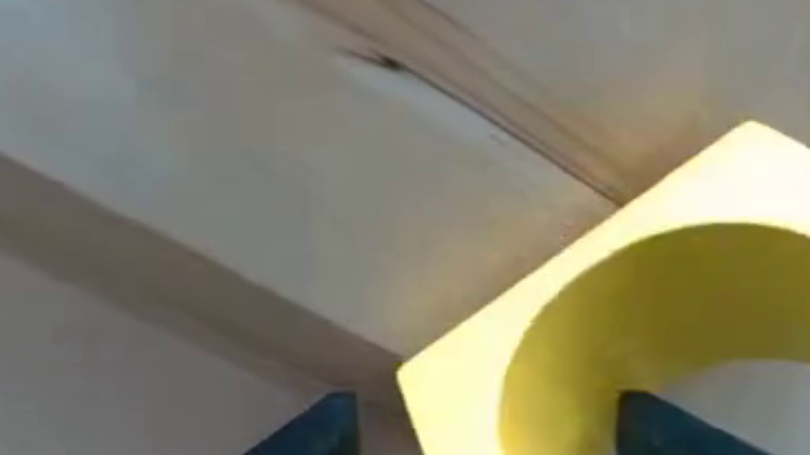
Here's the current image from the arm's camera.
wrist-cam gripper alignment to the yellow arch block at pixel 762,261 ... 1.2 inches to the right and 1.1 inches up.
